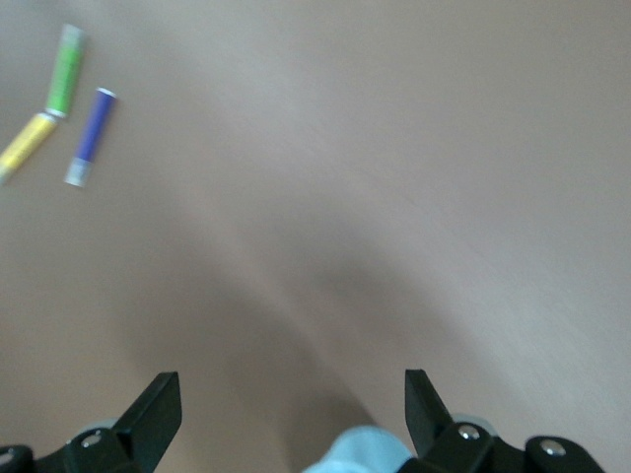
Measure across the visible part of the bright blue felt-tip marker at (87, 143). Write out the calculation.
True size ≈ 13.1 cm
Endpoints: (73, 185), (107, 90)
Apparent size = √((107 - 73)² + (185 - 90)²) = 101 px
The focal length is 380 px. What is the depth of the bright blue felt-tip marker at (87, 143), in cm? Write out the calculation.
Depth = focal length × true size / apparent size = 380 × 13.1 / 101 = 49.3 cm
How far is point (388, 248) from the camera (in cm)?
35.2
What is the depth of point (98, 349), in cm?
44.1
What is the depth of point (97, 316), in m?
0.450
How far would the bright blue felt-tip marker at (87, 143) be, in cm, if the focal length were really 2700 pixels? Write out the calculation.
Depth = focal length × true size / apparent size = 2700 × 13.1 / 101 = 350.2 cm
